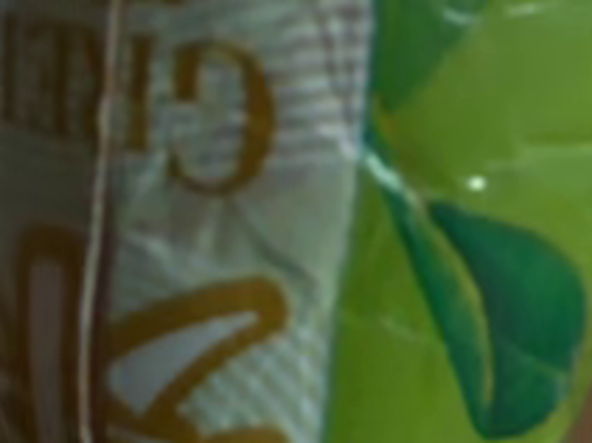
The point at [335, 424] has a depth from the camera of 6.4 cm.
